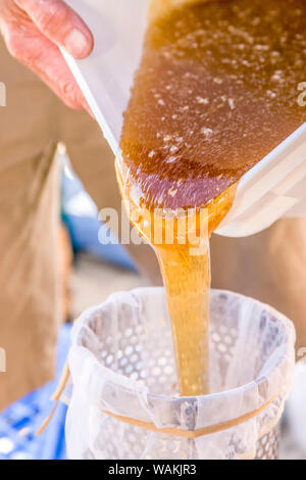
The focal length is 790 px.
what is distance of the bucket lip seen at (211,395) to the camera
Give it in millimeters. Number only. 710
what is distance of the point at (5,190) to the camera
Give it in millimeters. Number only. 1063
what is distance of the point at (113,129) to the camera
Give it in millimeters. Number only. 743
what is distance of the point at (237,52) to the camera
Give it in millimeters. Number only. 819
